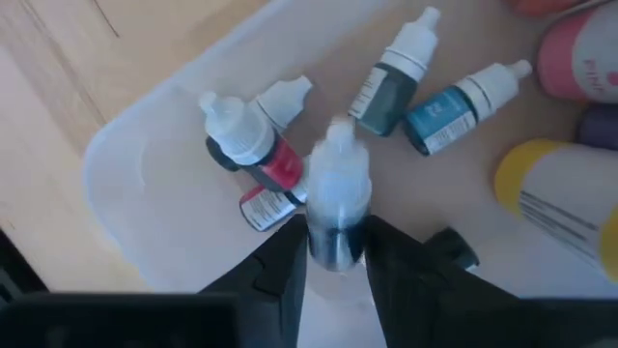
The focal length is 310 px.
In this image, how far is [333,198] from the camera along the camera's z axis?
88mm

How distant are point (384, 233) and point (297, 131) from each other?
0.224 feet

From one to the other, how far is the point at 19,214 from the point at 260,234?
0.429 feet

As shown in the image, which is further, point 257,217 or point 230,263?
point 230,263

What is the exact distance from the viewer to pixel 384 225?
0.298 ft

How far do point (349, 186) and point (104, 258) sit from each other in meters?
0.151

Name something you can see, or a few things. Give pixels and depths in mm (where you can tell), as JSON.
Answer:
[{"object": "clear plastic tub", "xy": [146, 164]}, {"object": "food coloring bottle", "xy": [337, 194], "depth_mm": 87}]

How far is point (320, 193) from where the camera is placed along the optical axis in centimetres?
8.9

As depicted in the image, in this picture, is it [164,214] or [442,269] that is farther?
[164,214]

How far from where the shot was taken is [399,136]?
0.442ft

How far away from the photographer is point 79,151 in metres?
0.152

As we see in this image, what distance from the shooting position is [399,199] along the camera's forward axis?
142mm

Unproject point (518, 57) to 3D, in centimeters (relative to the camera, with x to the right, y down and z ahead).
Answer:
(8.3, -4.6, 12.2)

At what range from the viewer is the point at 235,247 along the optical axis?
0.509 feet

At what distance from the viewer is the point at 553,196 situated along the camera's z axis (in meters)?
0.098

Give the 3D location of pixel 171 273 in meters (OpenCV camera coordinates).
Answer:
(-0.072, 0.052, 0.164)

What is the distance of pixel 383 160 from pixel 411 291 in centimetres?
7.9
